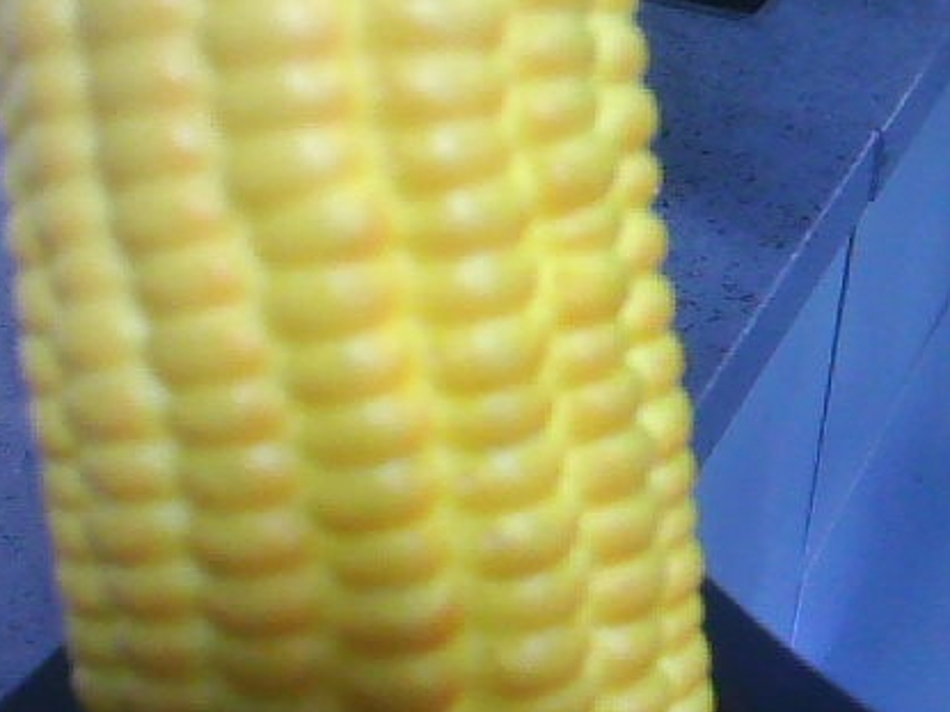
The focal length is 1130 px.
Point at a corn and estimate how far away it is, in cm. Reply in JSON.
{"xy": [328, 115], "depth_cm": 6.8}
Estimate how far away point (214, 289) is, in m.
0.069
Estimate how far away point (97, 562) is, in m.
0.076
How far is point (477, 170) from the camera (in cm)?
7.1
